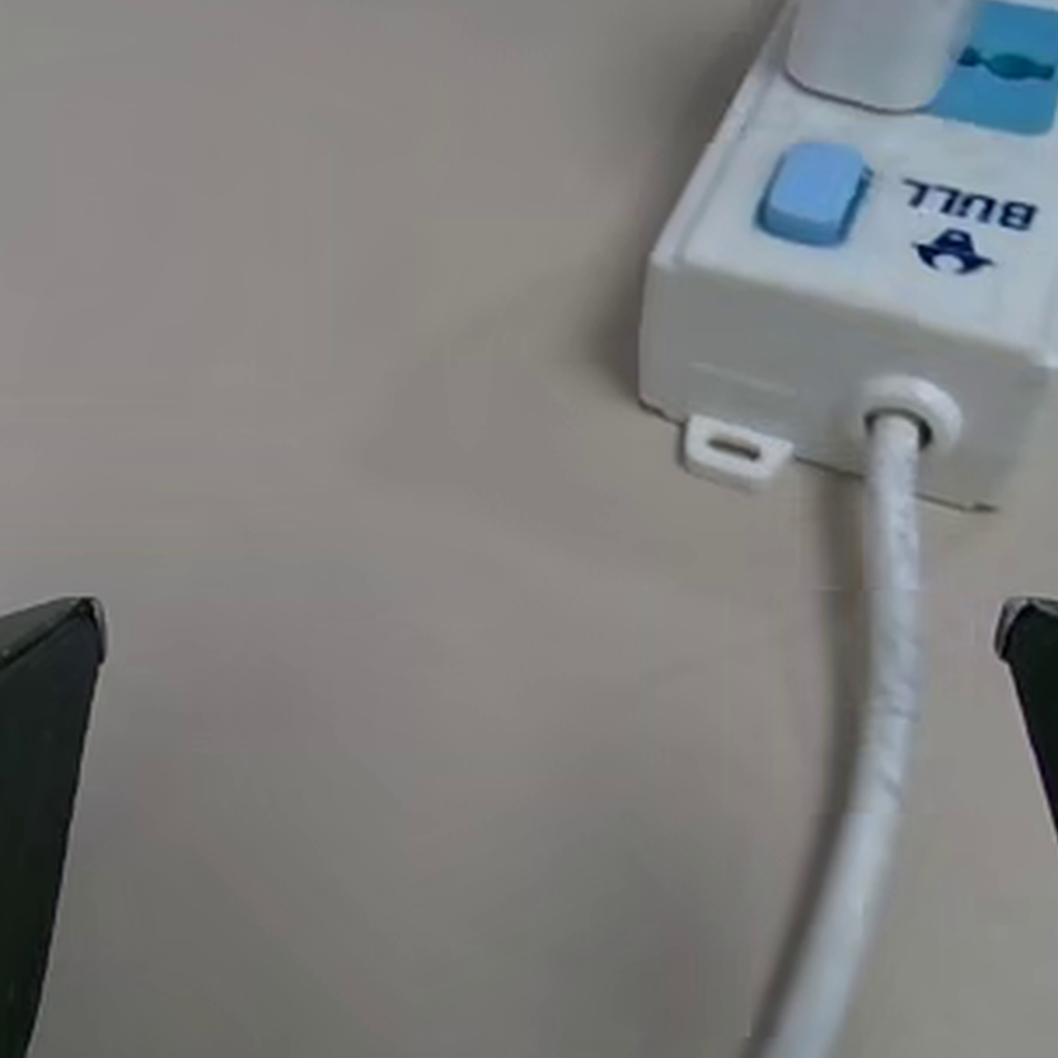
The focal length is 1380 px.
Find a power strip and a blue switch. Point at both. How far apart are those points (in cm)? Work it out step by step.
Power strip: at (853, 263), depth ≈ 18.5 cm
Blue switch: at (815, 193), depth ≈ 18.8 cm
Difference across the image ≈ 1.1 cm
Depth difference = 18.8 - 18.5 = 0.3 cm
Straight-line distance = √(difference across the image² + depth difference²) = √(1.1² + 0.3²) = 1.1 cm
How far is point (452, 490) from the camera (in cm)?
21.0
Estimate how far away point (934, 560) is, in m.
0.197
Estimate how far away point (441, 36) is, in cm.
27.7
